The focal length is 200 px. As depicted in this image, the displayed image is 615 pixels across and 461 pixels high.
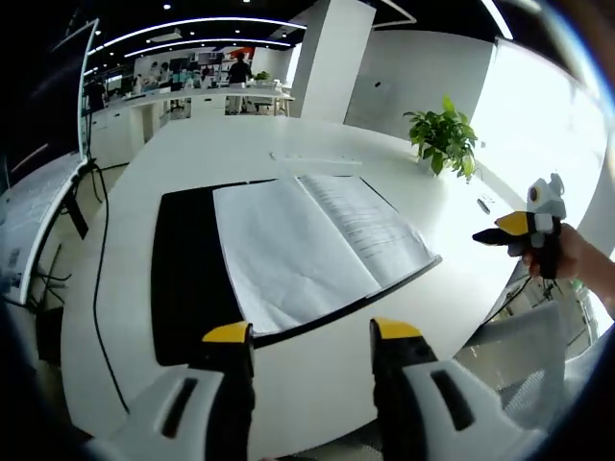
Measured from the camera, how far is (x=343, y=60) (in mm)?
2108

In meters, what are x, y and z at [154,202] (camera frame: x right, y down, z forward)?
(-0.305, -0.056, 0.307)

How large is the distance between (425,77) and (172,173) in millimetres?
3196

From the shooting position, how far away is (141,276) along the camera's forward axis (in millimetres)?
201

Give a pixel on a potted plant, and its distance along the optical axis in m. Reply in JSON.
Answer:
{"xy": [443, 139], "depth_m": 0.658}

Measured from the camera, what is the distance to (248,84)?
11.957 feet

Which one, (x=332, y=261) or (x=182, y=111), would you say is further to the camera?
(x=182, y=111)

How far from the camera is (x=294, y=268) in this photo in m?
0.268

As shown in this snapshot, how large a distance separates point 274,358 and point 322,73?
3059 millimetres

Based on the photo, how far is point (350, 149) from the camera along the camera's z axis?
739 mm

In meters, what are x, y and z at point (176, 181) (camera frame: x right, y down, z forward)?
(-0.298, -0.111, 0.371)

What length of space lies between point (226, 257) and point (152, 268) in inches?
4.50

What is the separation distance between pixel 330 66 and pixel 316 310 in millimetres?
3059

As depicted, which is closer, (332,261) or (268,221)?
(332,261)

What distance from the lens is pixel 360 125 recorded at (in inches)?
125.98

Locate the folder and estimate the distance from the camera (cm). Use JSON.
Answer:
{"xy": [183, 279], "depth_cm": 21.9}

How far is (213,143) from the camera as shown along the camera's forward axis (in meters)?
0.552

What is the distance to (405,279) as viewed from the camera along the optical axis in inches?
11.69

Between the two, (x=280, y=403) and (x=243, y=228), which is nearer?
(x=280, y=403)
